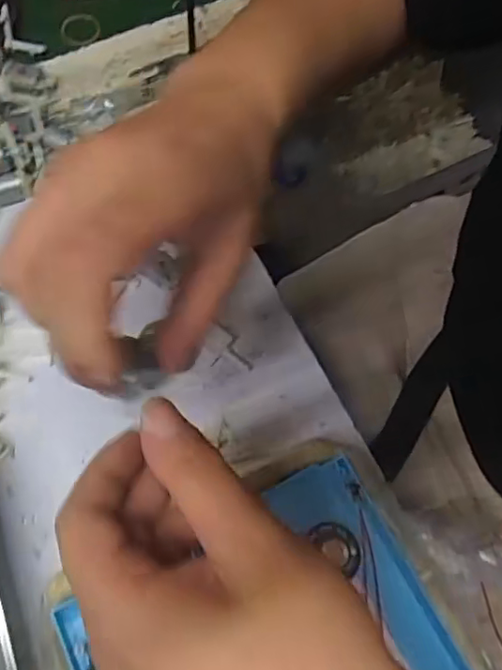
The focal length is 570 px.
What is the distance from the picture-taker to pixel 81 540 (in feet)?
0.567

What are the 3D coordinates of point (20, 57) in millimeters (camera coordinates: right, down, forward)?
(-180, -215, 411)

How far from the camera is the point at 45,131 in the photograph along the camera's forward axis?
1.213 ft

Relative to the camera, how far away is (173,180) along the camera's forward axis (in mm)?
170

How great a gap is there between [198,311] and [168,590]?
97mm

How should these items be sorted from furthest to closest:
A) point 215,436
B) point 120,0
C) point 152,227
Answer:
point 120,0 → point 215,436 → point 152,227

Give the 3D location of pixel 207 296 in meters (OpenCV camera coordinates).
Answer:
(-0.018, -0.014, 0.212)

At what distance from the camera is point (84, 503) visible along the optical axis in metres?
0.186

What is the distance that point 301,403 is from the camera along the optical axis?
0.352 m

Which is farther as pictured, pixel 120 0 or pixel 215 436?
pixel 120 0

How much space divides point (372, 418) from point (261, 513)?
0.261 meters

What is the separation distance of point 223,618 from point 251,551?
19mm

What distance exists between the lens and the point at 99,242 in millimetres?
154

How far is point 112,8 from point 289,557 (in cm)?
45.0

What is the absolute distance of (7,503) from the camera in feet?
0.990

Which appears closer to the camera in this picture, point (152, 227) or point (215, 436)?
point (152, 227)

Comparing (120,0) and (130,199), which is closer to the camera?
(130,199)

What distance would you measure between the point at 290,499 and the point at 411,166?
850 millimetres

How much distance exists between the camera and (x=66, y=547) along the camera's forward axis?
0.170 meters

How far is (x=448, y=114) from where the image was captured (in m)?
1.052

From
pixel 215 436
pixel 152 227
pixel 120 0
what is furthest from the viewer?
pixel 120 0

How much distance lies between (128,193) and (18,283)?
0.050 meters

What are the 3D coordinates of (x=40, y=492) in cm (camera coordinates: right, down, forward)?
(-12.4, 9.1, 31.6)
